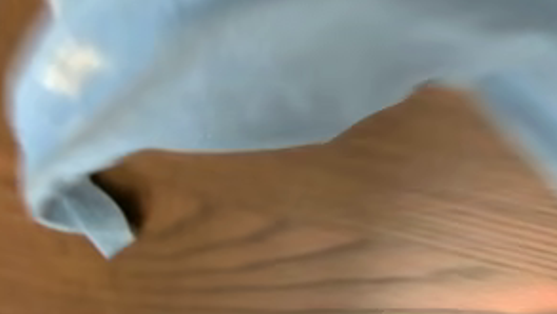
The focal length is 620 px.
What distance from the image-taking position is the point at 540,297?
22.0 centimetres

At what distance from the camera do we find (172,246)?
265 millimetres

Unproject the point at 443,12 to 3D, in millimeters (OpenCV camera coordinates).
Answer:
(55, -48, 199)

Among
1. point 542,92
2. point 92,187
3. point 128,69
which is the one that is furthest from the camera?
point 92,187

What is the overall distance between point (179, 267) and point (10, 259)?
0.260 ft

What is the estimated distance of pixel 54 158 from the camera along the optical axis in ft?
0.840

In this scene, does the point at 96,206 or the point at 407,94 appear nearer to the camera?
the point at 407,94

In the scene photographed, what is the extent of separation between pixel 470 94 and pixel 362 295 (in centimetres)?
9.3

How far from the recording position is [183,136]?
0.246m

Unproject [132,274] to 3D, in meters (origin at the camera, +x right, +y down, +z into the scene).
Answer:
(-0.060, 0.050, 0.277)

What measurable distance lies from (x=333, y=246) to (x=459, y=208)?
0.170 feet

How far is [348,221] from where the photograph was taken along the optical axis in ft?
0.774

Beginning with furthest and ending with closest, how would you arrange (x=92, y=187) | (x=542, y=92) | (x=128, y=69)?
(x=92, y=187) → (x=128, y=69) → (x=542, y=92)

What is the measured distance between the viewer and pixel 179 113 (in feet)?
0.797

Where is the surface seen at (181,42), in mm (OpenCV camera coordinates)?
(-33, -41, 233)

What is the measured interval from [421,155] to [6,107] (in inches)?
6.46

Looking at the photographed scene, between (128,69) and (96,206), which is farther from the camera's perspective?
(96,206)

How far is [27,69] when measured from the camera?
0.254 meters

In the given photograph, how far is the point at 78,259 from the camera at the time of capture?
0.282 m

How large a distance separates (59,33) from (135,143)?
4.8cm

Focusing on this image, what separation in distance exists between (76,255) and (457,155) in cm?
16.8

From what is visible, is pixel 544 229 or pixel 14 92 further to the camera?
pixel 14 92

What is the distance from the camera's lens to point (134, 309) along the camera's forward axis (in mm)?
283
